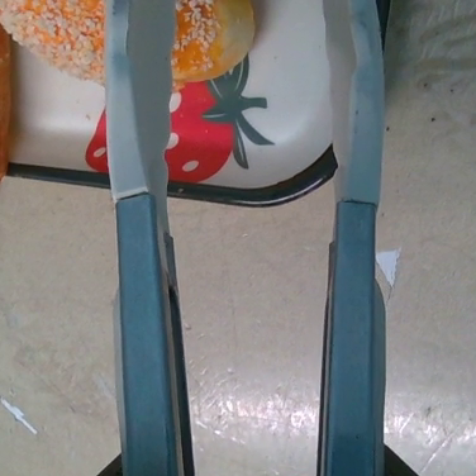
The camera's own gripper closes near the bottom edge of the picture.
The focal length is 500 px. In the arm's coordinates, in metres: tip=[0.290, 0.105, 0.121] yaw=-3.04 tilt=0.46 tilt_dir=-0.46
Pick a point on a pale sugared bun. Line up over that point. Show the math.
Pale sugared bun: pixel (61, 31)
Going straight down, the gripper lands at: (255, 469)
Error right in the image ≈ -0.094 m
Error up in the image ≈ 0.103 m
Image right, in the arm's axes = (cos(yaw), sin(yaw)) = (cos(-3.04), sin(-3.04)) = (-0.995, -0.101)
Image up, in the arm's axes = (-sin(yaw), cos(yaw)) = (0.101, -0.995)
Move = error right · image right + error up · image up = -0.094 · (-0.995, -0.101) + 0.103 · (0.101, -0.995) = (0.104, -0.093) m
Goal = tip + move = (0.290, 0.105) + (0.104, -0.093) = (0.394, 0.012) m
Distance to move = √(0.104² + (-0.093)²) = 0.140 m
Lined up before moving (within 0.02 m)? 0.140 ≥ 0.02, so no
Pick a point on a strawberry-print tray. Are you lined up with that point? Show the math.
Strawberry-print tray: pixel (250, 139)
Going straight down, the gripper lands at: (255, 469)
Error right in the image ≈ -0.049 m
Error up in the image ≈ 0.069 m
Image right, in the arm's axes = (cos(yaw), sin(yaw)) = (cos(-3.04), sin(-3.04)) = (-0.995, -0.101)
Image up, in the arm's axes = (-sin(yaw), cos(yaw)) = (0.101, -0.995)
Move = error right · image right + error up · image up = -0.049 · (-0.995, -0.101) + 0.069 · (0.101, -0.995) = (0.056, -0.064) m
Goal = tip + move = (0.290, 0.105) + (0.056, -0.064) = (0.346, 0.041) m
Distance to move = √(0.056² + (-0.064)²) = 0.085 m
Lined up (within 0.02 m)? 0.085 ≥ 0.02, so no
